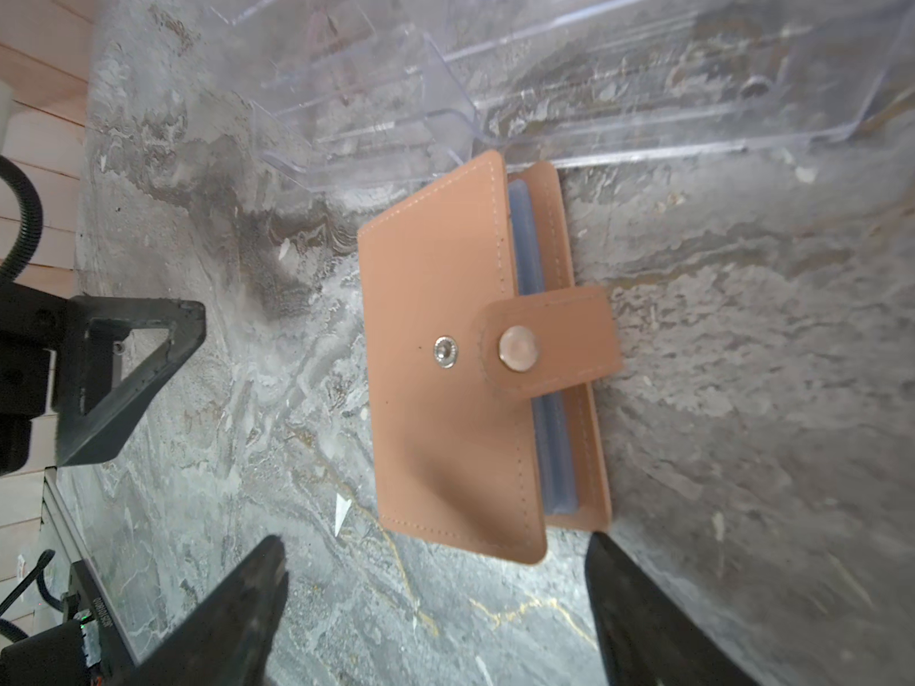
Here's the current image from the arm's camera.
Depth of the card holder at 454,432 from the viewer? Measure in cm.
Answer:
~11.4 cm
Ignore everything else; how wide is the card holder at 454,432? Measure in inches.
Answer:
~3.2 in
